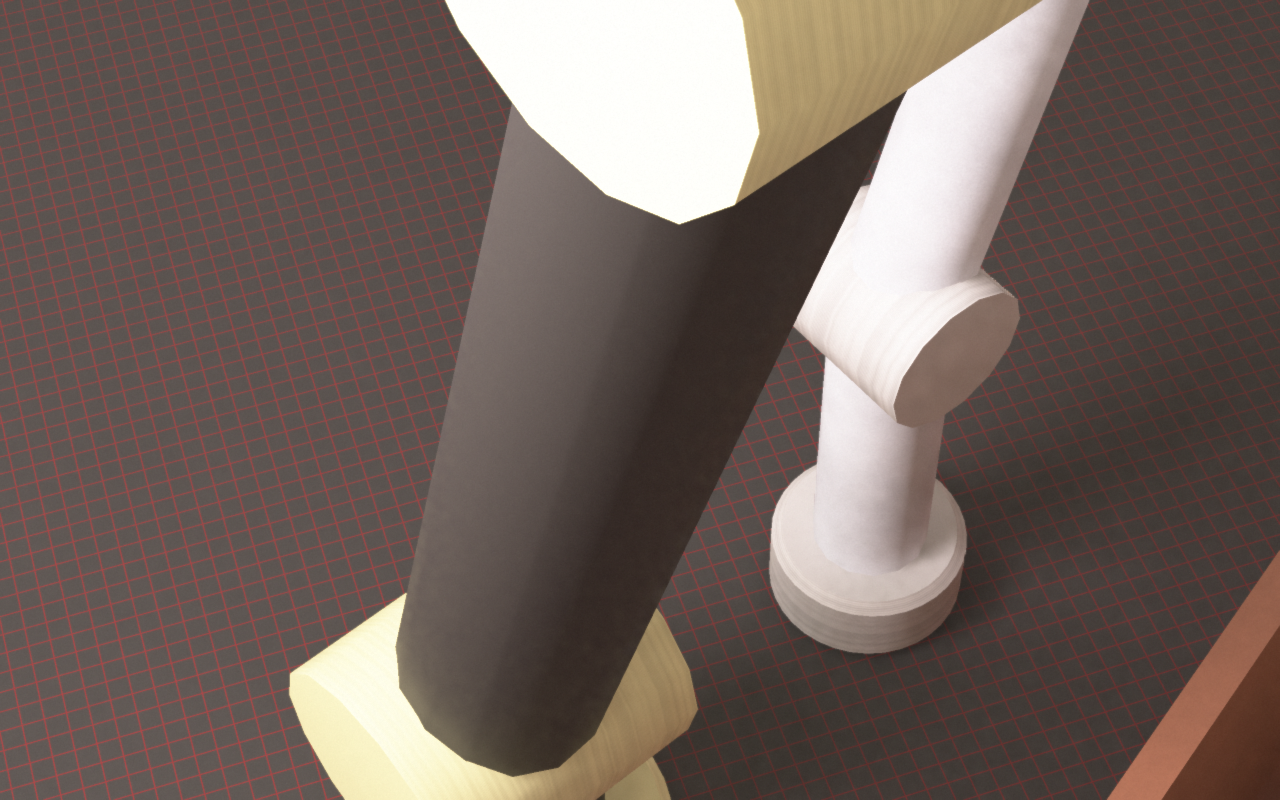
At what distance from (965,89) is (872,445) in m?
0.16

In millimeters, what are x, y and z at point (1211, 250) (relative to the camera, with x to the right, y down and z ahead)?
(247, -65, 1067)

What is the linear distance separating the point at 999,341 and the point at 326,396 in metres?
0.32

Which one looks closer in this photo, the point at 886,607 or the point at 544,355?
the point at 544,355

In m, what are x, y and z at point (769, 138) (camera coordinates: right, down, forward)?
(0.019, -0.038, 0.357)

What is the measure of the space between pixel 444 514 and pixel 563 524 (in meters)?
0.06

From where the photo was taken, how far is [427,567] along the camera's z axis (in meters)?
0.66

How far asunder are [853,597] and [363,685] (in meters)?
0.24

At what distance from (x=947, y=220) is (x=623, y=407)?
0.29m

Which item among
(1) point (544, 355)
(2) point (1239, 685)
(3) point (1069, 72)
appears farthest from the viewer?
(3) point (1069, 72)

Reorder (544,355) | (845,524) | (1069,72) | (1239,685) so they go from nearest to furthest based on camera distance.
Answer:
(544,355) < (1239,685) < (845,524) < (1069,72)

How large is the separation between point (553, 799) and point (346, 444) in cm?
28.2

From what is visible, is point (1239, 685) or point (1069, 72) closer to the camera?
point (1239, 685)

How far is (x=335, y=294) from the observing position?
105.8 cm

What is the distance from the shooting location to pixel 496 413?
0.55 m

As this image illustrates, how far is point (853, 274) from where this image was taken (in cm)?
81.1

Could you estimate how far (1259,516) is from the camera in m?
0.98

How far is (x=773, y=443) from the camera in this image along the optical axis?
1009mm

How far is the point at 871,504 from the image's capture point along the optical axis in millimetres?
892

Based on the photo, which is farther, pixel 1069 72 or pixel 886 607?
pixel 1069 72

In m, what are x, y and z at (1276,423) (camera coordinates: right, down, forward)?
(0.261, 0.010, 1.012)

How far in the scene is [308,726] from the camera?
2.634 ft

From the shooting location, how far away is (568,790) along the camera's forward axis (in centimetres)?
77.0
